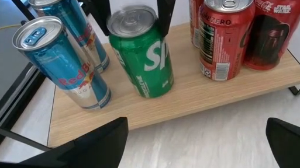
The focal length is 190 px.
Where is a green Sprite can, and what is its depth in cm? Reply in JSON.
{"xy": [142, 51], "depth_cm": 20.1}
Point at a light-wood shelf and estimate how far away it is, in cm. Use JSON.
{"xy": [218, 98], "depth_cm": 27.6}
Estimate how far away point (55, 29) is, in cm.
19.5
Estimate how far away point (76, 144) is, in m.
0.072
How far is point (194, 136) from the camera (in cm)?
29.8
